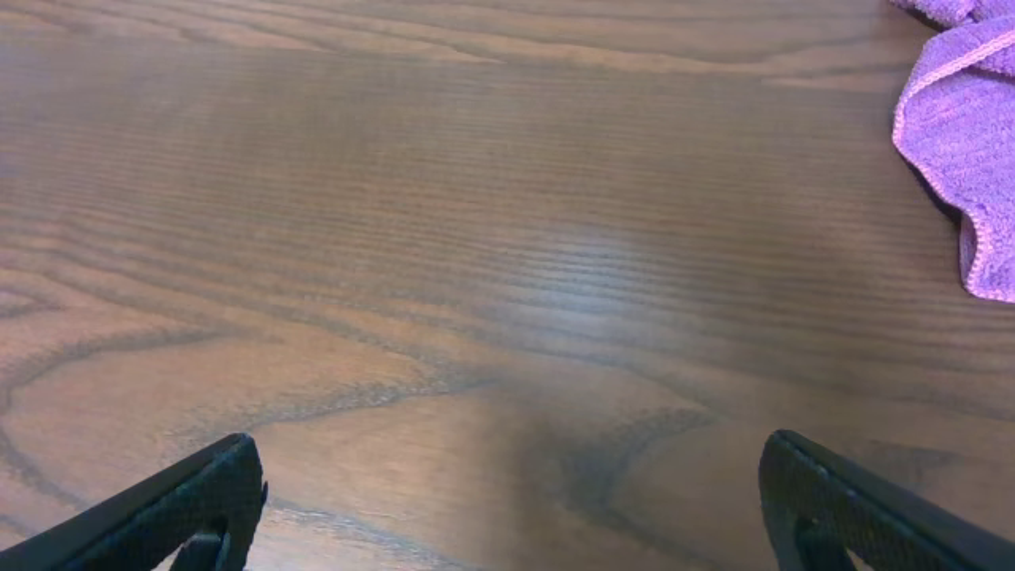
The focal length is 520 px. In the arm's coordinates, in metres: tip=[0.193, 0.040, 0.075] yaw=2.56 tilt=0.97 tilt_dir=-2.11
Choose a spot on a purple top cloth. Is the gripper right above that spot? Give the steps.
Purple top cloth: pixel (953, 135)
Where the gripper would land: (521, 525)
Error right in the picture ≈ 0.193 m
Error up in the picture ≈ 0.154 m
Picture right, in the arm's axes = (cos(yaw), sin(yaw)) = (cos(2.56), sin(2.56)) = (-0.836, 0.549)
Picture up, in the arm's axes = (-sin(yaw), cos(yaw)) = (-0.549, -0.836)
Move = error right · picture right + error up · picture up = 0.193 · (-0.836, 0.549) + 0.154 · (-0.549, -0.836) = (-0.246, -0.023) m
New position = tip + move = (0.193, 0.040) + (-0.246, -0.023) = (-0.053, 0.017) m
Distance to move = √((-0.246)² + (-0.023)²) = 0.247 m
Lined up (within 0.02 m)? 0.247 ≥ 0.02, so no
